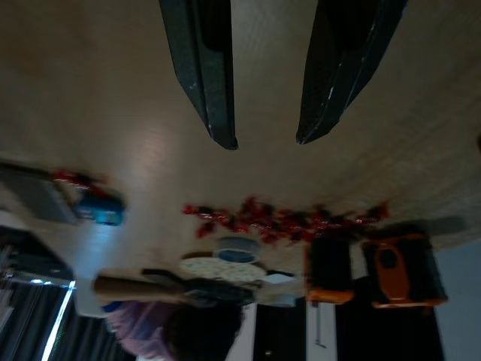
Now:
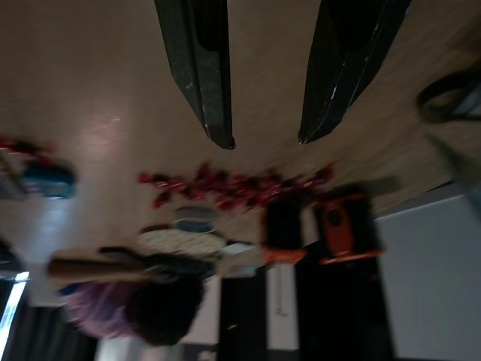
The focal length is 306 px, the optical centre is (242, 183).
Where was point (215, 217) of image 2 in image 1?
[257, 249]
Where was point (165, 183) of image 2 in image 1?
[209, 216]
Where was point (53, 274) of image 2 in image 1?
[98, 290]
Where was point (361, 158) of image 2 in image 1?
[420, 197]
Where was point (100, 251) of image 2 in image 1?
[143, 272]
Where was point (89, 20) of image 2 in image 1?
[147, 69]
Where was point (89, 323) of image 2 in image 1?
[127, 341]
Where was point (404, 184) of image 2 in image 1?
[470, 226]
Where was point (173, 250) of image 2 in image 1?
[212, 276]
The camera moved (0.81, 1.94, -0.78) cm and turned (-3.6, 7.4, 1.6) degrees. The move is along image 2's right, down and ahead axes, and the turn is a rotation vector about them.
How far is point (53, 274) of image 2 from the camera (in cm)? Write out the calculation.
Match in image 1: (98, 290)
Lens distortion: small
Corrected for the turn = (98, 290) rotated by (3.6, -7.4, -1.6) degrees = (53, 280)
Disparity in y = 280 − 274 = 6 px, too small to triangulate
Depth ≈ 88.4 cm
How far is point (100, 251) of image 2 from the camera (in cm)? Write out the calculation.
Match in image 1: (143, 272)
Lens distortion: small
Corrected for the turn = (143, 272) rotated by (3.6, -7.4, -1.6) degrees = (102, 259)
Disparity in y = 259 − 251 = 8 px, too small to triangulate
Depth ≈ 78.0 cm
